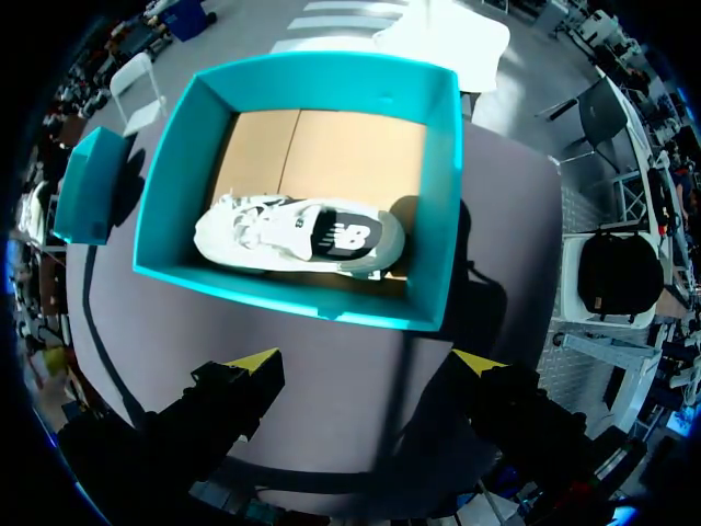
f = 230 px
- what's the real distance the white shoe @ [297, 232] to point [364, 301]
(Unit: millimeters)
- 109 millimeters.
- Along the viewing direction, how far away is point [305, 194], in millimeters?
- 319 millimeters.
- Is point [312, 140] less than 600 millimeters away from where the picture was taken?
- Yes.
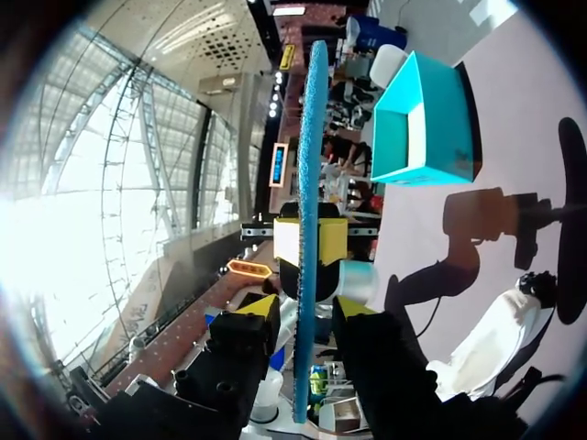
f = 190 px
- what's the real distance point [343, 109] to point [225, 249]
(Unit: millimeters)
- 5658 millimeters.
- Along the viewing direction, how far away is point [236, 231], in millimeters?
- 6759 millimeters.
- Is point [225, 249] less than 8000 millimeters away from where the picture was taken?
- Yes.
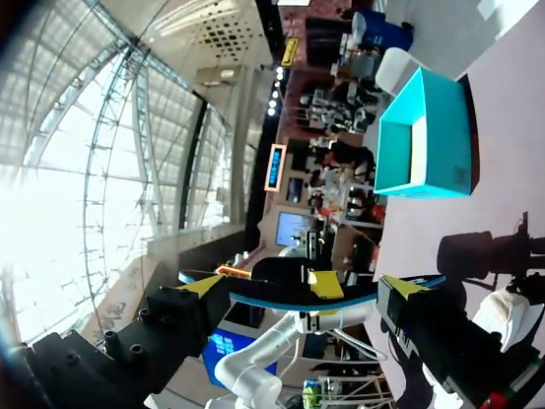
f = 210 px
- what's the real distance point [390, 304] to point [339, 79]
(Unit: millimeters)
- 5211 millimeters.
- Along the viewing direction, how far away is point [339, 79], in millimeters?
- 4078 millimeters.
- Is point [369, 56] less than 6000 millimeters away from where the picture was taken?
- Yes.
